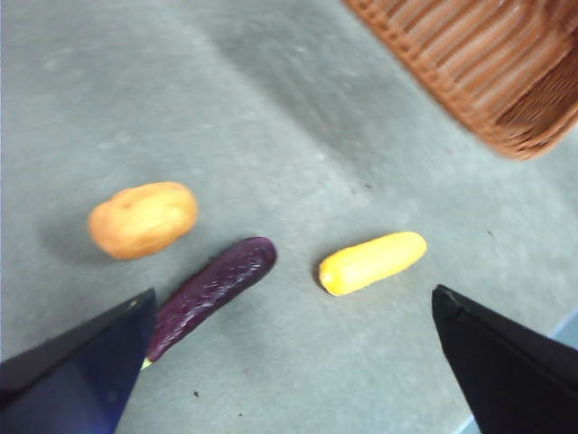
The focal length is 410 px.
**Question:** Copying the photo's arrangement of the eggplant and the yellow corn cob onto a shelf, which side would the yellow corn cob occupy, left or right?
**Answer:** right

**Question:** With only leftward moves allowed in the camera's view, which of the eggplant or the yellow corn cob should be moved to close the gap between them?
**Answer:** the yellow corn cob

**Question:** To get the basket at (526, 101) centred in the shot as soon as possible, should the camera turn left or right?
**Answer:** right

